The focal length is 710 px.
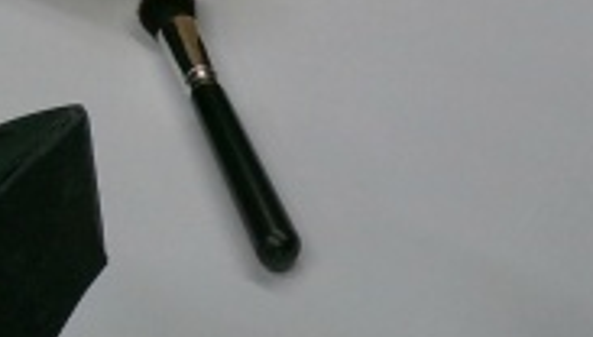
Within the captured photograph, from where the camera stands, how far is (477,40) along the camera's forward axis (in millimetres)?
263

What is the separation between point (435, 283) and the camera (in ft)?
0.583

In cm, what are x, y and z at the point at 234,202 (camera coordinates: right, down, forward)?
(-1.6, 0.9, 19.4)

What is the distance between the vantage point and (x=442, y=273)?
18.0 centimetres

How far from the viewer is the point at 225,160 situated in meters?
0.203

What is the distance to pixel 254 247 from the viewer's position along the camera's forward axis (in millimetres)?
191

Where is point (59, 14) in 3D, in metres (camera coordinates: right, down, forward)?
(-0.095, -0.063, 0.292)

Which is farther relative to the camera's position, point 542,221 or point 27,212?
point 542,221

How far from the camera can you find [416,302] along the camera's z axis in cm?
17.4

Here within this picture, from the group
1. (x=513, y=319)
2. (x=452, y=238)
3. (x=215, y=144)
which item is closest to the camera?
(x=513, y=319)

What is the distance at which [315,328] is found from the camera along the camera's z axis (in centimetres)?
17.1

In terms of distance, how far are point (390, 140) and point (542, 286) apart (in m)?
0.068

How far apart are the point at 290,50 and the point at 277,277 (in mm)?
108

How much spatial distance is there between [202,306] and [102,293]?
0.084 ft

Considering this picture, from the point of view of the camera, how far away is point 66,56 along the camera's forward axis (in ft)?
0.874

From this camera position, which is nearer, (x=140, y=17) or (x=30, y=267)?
(x=30, y=267)

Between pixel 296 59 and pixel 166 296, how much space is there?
110 mm

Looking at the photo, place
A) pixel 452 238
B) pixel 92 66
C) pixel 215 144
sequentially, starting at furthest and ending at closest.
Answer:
1. pixel 92 66
2. pixel 215 144
3. pixel 452 238

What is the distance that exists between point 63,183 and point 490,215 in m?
0.138

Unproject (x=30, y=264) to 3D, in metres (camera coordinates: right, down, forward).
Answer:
(-0.027, 0.010, 0.076)

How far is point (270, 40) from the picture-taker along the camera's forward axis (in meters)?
0.269

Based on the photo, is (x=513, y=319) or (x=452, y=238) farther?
(x=452, y=238)
